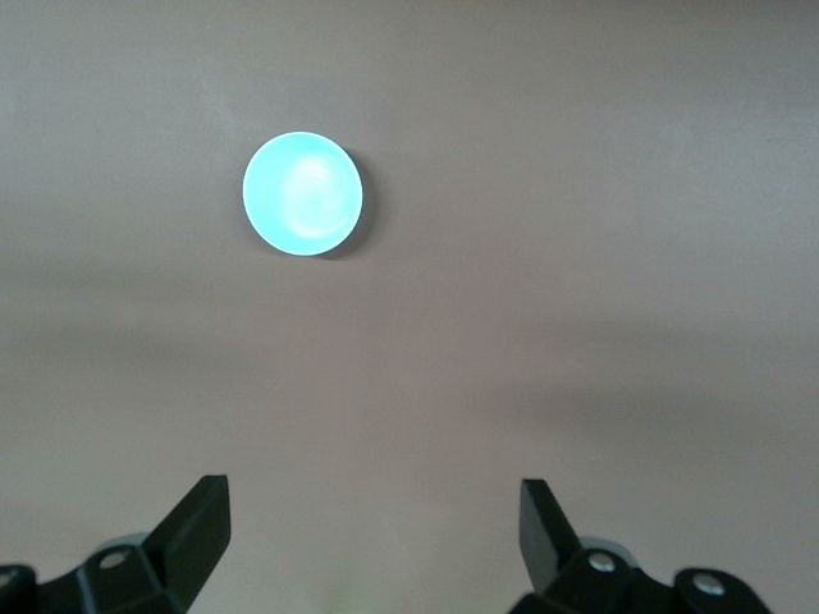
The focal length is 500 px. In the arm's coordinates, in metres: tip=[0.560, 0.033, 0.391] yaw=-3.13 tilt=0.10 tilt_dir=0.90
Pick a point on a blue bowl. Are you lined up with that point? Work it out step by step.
Blue bowl: pixel (303, 196)
Where the gripper would land: (421, 294)
Error right in the image ≈ -0.125 m
Error up in the image ≈ 0.107 m
Image right, in the arm's axes = (cos(yaw), sin(yaw)) = (cos(-3.13), sin(-3.13)) = (-1.000, -0.012)
Image up, in the arm's axes = (-sin(yaw), cos(yaw)) = (0.012, -1.000)
Move = error right · image right + error up · image up = -0.125 · (-1.000, -0.012) + 0.107 · (0.012, -1.000) = (0.126, -0.105) m
Goal = tip + move = (0.560, 0.033) + (0.126, -0.105) = (0.686, -0.072) m
Distance to move = √(0.126² + (-0.105)²) = 0.164 m
Lined up (within 0.02 m)? 0.164 ≥ 0.02, so no
